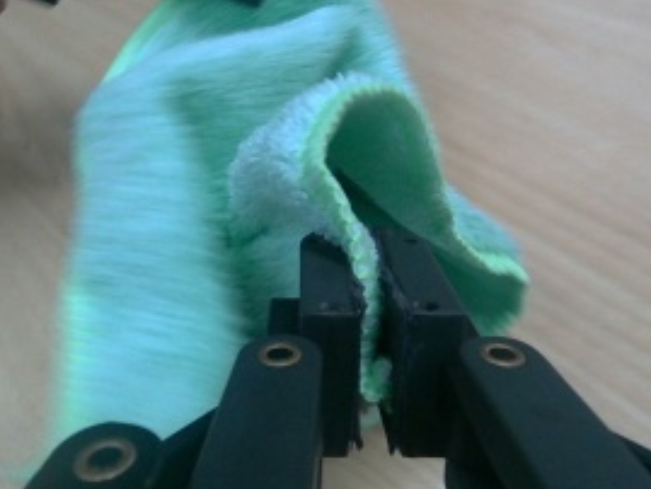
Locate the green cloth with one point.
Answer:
(323, 156)

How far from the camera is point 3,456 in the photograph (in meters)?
0.154

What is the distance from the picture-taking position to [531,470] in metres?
0.052

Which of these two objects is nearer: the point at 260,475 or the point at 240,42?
the point at 260,475

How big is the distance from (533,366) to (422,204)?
66 mm

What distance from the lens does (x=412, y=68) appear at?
0.873 ft

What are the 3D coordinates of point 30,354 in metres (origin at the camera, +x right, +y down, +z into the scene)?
(-0.101, 0.037, 0.176)

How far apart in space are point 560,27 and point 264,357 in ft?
0.911

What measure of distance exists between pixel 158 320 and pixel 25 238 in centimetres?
14.5

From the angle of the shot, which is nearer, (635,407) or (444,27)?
(635,407)

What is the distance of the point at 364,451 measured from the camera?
14.5 centimetres

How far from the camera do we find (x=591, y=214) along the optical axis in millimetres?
193

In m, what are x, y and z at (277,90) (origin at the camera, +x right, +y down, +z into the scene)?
(-0.015, -0.048, 0.162)

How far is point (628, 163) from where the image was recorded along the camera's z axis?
0.682 ft

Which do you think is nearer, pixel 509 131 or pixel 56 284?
pixel 56 284

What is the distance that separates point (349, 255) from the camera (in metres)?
0.092

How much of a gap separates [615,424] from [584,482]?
112 millimetres

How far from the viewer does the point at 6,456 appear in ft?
0.504
